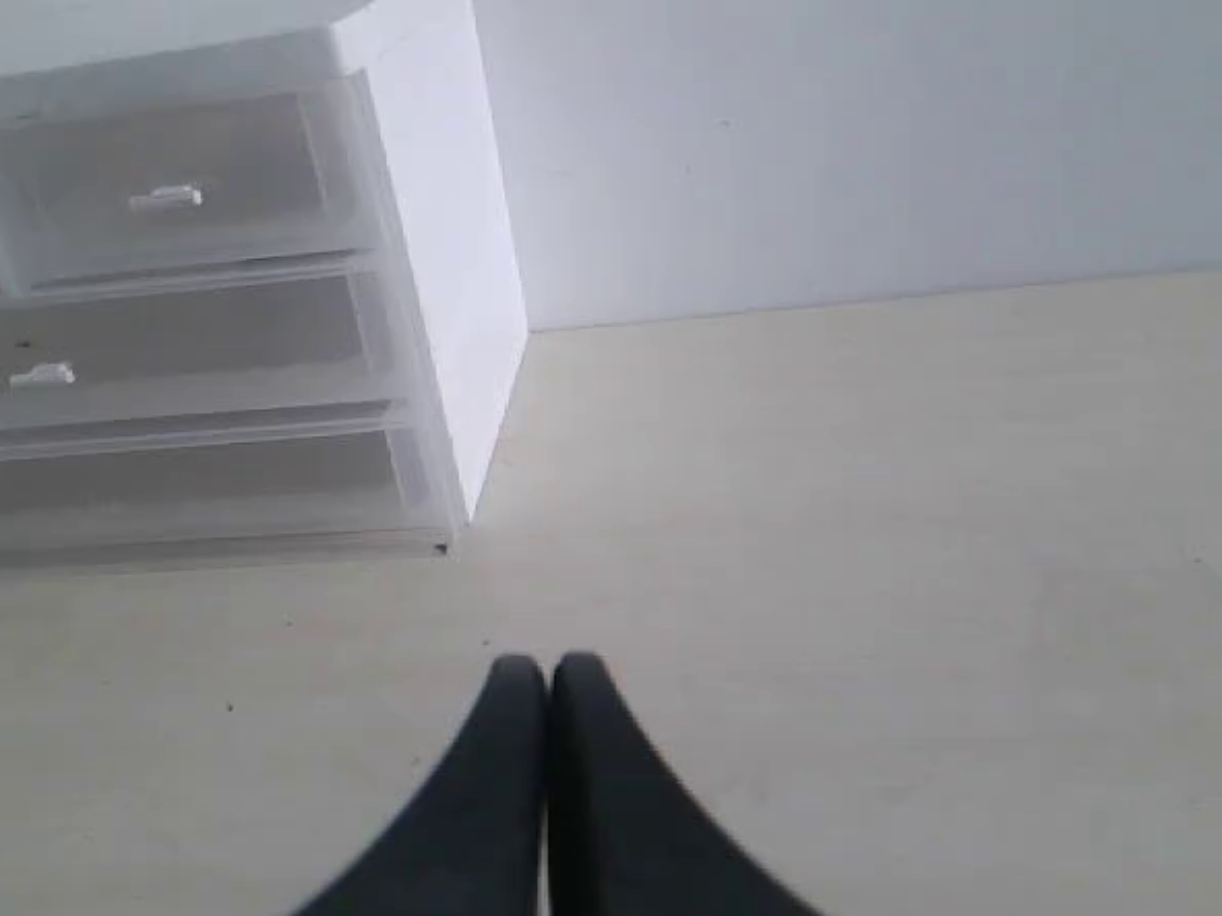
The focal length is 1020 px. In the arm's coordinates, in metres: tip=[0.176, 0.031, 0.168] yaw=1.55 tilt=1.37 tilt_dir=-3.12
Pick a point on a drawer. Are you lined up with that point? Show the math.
Drawer: pixel (214, 185)
Spot straight below the gripper: below the picture
Error right in the picture ≈ -0.144 m
Error up in the picture ≈ 0.331 m
Picture right, in the arm's axes = (cos(yaw), sin(yaw)) = (cos(1.55), sin(1.55)) = (0.021, 1.000)
Picture up, in the arm's axes = (-sin(yaw), cos(yaw)) = (-1.000, 0.021)
Move = error right × picture right + error up × picture up = -0.144 × (0.021, 1.000) + 0.331 × (-1.000, 0.021) = (-0.334, -0.137) m
New position = tip + move = (0.176, 0.031) + (-0.334, -0.137) = (-0.158, -0.106) m
Distance to move = √((-0.334)² + (-0.137)²) = 0.361 m
Lined up (within 0.02 m)? 0.361 ≥ 0.02, so no
